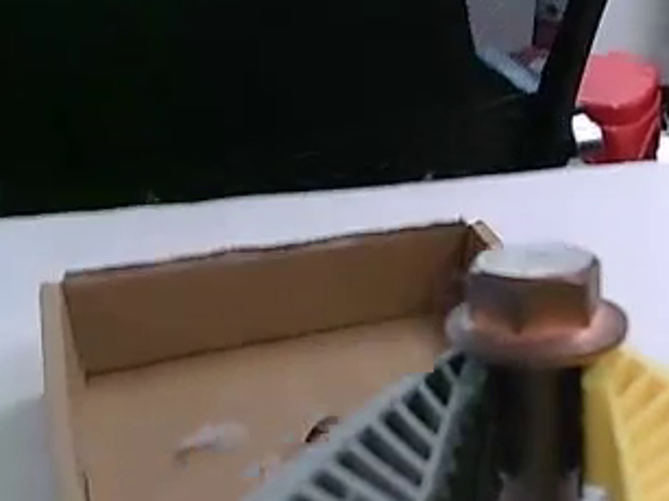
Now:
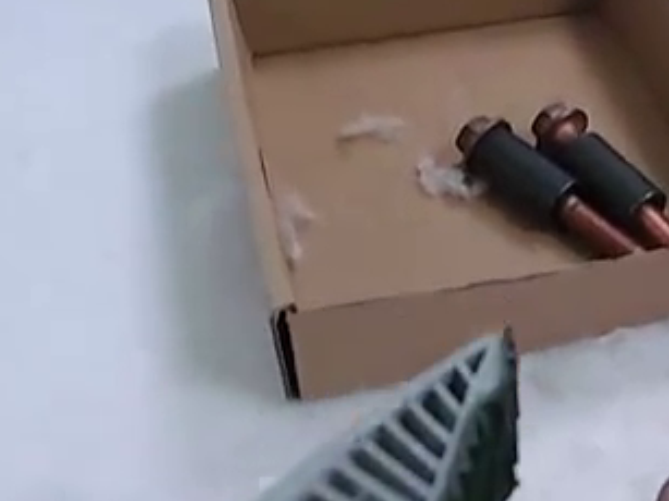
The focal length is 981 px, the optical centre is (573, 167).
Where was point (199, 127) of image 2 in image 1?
[17, 453]
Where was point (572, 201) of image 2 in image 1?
hidden
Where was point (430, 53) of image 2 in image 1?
[280, 358]
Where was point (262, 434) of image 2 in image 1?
out of view
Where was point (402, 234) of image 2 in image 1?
out of view
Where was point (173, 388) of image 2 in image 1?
out of view
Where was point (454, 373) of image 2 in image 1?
on the gripper
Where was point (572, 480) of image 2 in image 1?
out of view
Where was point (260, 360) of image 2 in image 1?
out of view
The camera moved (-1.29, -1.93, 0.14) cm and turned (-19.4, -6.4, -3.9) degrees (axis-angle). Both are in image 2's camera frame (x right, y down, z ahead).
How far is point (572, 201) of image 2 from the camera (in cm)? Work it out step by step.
Match in image 1: hidden, so can't triangulate
Depth by eye: about 32.0 cm
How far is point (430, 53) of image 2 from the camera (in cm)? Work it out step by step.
Match in image 1: (280, 358)
Lens distortion: small
With the camera's turn undone = (280, 358) rotated by (19.4, 6.4, 3.9) degrees = (397, 6)
Disparity in y = 6 - 53 = -47 px
Pixels from centre = 6 - 167 = -161 px
Depth = (focal length * move down - pixels from centre * move ahead) / disparity = (981 * (-1.93) - (-161) * 0.14) / (-47) = (-1893.33 - (-22.54)) / (-47) = -1870.79 / (-47) = 39.8 cm
